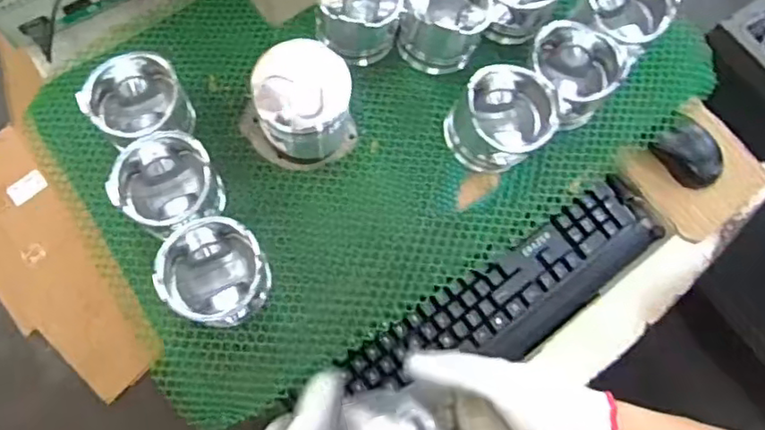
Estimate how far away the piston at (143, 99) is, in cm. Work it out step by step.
Edges: (76, 101), (190, 101)
Actual size: about 11.8 cm
Apparent size = 190 - 76 = 114 px
Focal length: about 620 px
Distance from the camera = focal length * actual size / apparent size = 620 * 11.8 / 114 = 64.2 cm
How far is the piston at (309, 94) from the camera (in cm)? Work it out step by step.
Edges: (302, 38), (302, 165)
Actual size: about 12.7 cm
Apparent size = 165 - 38 = 127 px
Distance from the camera = focal length * actual size / apparent size = 620 * 12.7 / 127 = 62.0 cm
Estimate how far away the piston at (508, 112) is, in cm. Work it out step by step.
Edges: (443, 121), (559, 121)
Actual size: about 11.7 cm
Apparent size = 559 - 443 = 116 px
Distance from the camera = focal length * actual size / apparent size = 620 * 11.7 / 116 = 62.5 cm
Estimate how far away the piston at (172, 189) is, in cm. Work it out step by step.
Edges: (110, 202), (212, 163)
Actual size: about 10.8 cm
Apparent size = sqrt((212 - 110)^2 + (202 - 163)^2) = 109 px
Distance from the camera = focal length * actual size / apparent size = 620 * 10.8 / 109 = 61.4 cm
